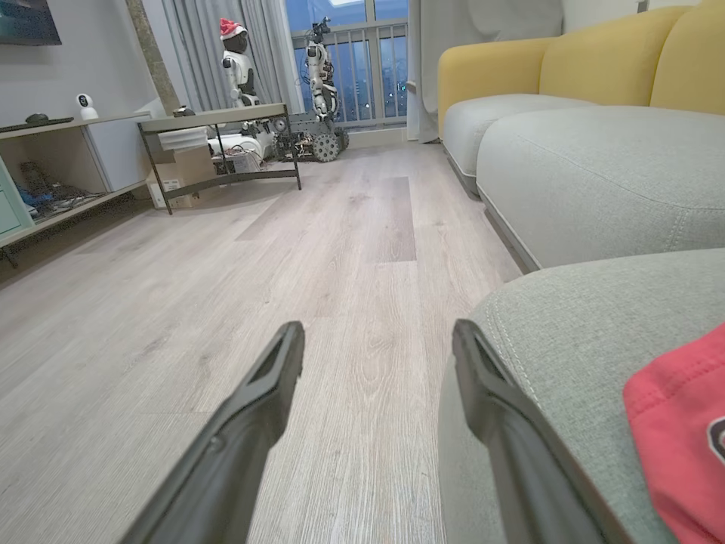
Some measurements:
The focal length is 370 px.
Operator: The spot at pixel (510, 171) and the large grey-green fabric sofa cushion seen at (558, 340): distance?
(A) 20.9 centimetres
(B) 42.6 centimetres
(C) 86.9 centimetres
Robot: C
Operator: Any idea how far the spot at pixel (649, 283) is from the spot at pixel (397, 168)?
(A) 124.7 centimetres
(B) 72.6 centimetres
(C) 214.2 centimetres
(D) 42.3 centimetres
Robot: C
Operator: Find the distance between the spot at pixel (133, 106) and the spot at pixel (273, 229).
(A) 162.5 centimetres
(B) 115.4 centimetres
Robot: A
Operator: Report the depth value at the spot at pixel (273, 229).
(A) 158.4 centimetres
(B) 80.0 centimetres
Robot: A
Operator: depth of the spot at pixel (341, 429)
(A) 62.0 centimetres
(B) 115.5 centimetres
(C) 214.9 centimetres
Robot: A
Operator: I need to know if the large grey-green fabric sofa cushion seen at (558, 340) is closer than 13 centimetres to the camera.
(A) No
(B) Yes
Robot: A
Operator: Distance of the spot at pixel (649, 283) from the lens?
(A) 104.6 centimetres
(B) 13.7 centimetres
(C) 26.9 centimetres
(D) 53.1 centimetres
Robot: C
